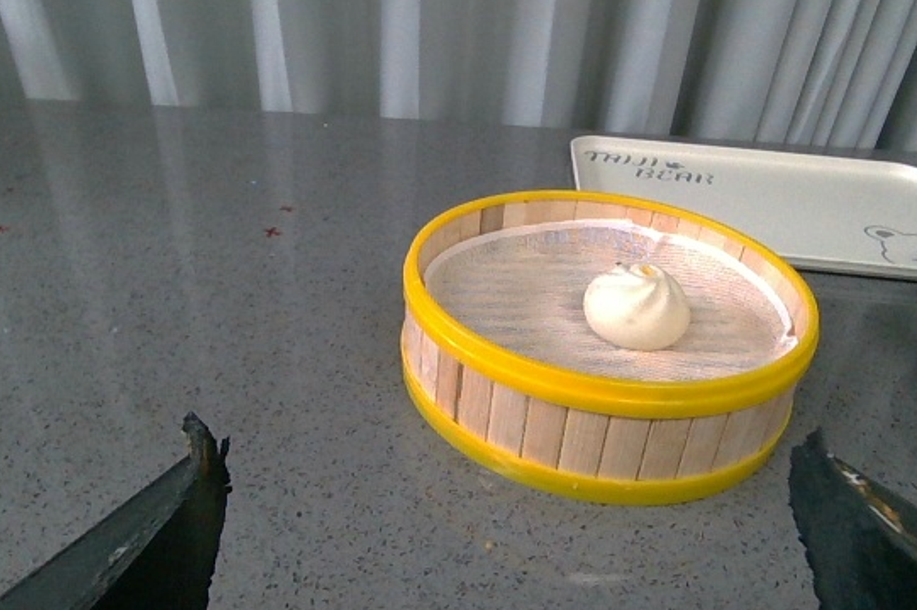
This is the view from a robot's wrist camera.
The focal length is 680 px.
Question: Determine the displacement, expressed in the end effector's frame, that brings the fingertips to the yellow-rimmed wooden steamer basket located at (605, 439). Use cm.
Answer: 6.0 cm to the right, then 11.3 cm down, then 14.4 cm forward.

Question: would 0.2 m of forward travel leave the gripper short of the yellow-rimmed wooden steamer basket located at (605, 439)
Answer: No.

